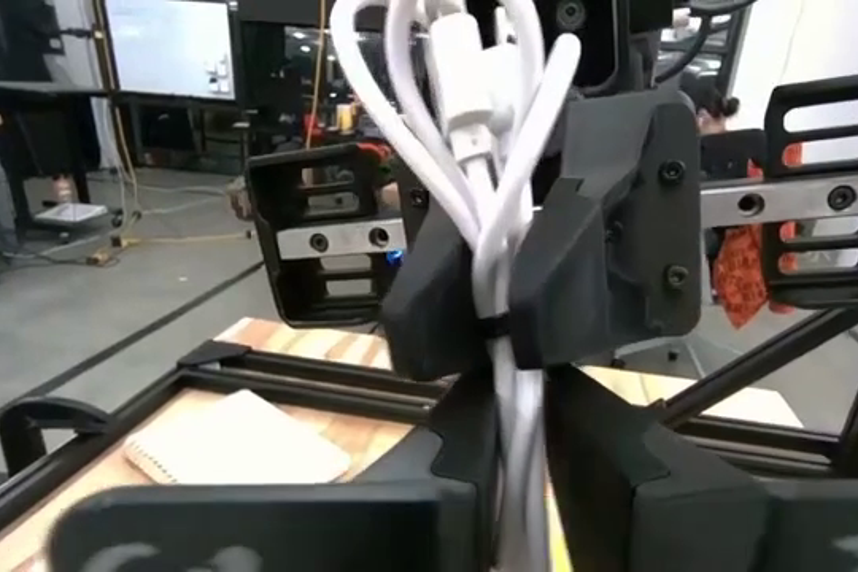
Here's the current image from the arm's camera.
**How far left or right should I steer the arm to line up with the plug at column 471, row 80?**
left: 10mm

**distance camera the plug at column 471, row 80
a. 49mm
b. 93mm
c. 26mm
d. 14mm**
b.

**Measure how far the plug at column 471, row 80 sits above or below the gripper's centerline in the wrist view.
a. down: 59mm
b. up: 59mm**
b.

